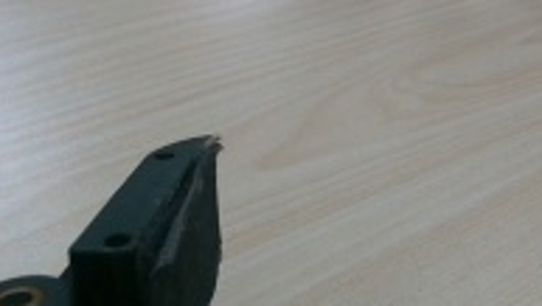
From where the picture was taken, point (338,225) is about 187 mm away.
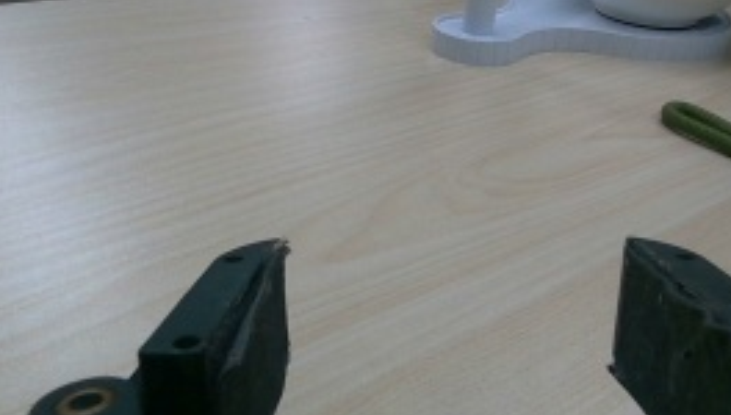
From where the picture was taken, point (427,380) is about 165 mm away.
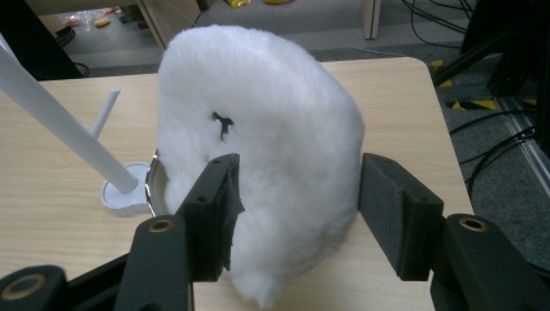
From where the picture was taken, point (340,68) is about 378 mm away.
